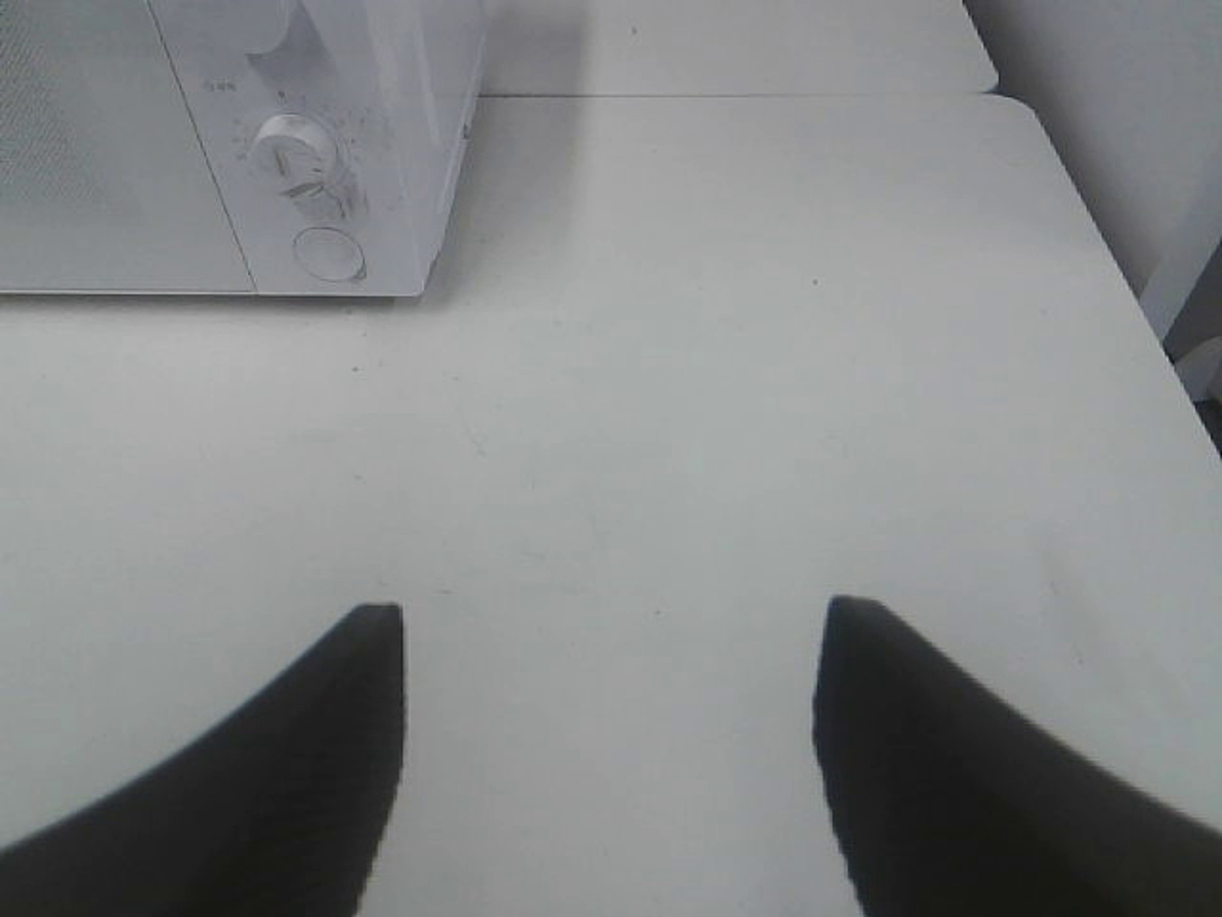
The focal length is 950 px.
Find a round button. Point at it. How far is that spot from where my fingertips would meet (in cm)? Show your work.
Where the fingertips would meet: pixel (612, 669), depth ≈ 12.0 cm
Round button: pixel (329, 253), depth ≈ 50.8 cm
Ahead = object depth - fingertip depth = 50.8 - 12.0 = 38.8 cm
Right of the fingertips ≈ -15.0 cm
Down from the fingertips ≈ -12.0 cm
Straight-line distance = √(ahead² + right² + down²) = √(38.8² + (-15.0)² + (-12.0)²) = 43.3 cm
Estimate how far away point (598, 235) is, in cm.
59.1
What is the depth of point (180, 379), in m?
0.509
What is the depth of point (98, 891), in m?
0.061
